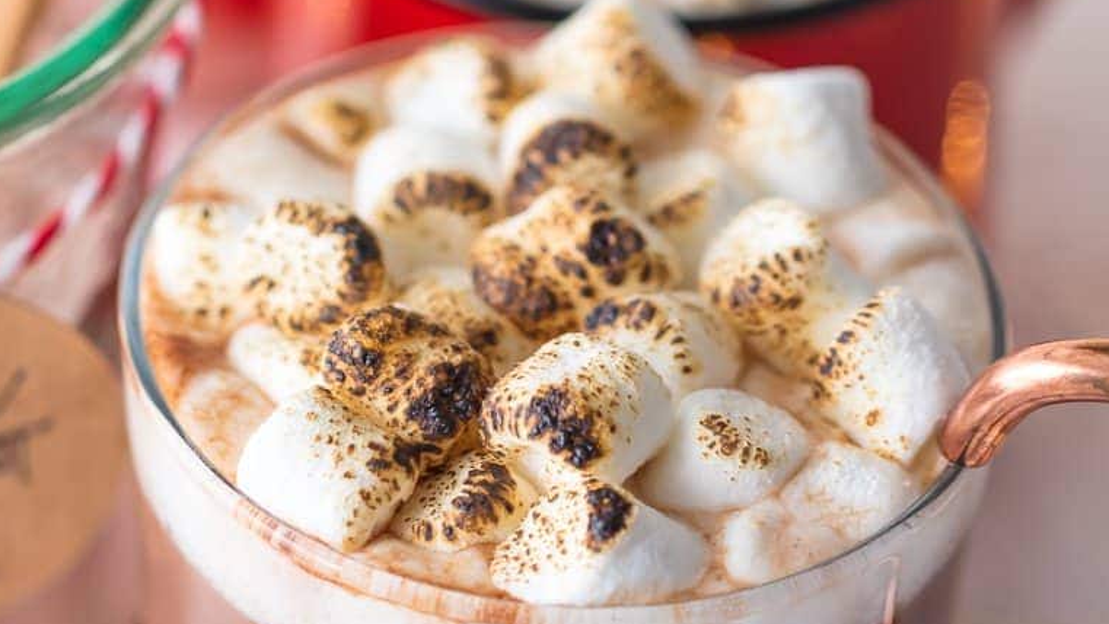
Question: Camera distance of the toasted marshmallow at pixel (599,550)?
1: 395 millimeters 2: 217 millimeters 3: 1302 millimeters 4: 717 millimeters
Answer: 1

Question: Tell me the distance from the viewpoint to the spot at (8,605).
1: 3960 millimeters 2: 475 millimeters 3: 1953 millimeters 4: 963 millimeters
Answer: 2

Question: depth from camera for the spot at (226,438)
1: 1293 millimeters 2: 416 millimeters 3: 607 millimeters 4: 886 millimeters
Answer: 2

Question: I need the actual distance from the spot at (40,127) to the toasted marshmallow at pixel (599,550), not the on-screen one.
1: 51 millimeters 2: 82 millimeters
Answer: 2

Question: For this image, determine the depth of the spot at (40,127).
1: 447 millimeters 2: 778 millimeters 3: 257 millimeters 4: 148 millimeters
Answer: 1

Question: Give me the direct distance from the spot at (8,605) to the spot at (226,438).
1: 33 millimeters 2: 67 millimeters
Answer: 2

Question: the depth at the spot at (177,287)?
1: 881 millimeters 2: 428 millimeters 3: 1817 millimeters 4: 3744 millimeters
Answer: 2

